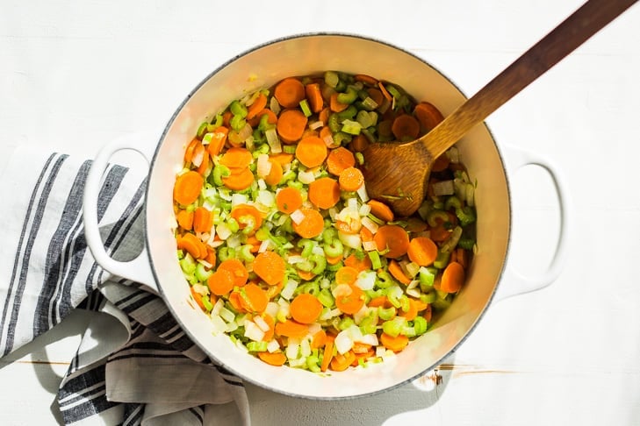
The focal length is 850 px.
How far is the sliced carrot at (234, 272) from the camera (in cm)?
69.0
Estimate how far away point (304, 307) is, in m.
0.693
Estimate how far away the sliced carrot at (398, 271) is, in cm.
70.6
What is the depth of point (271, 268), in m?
0.690
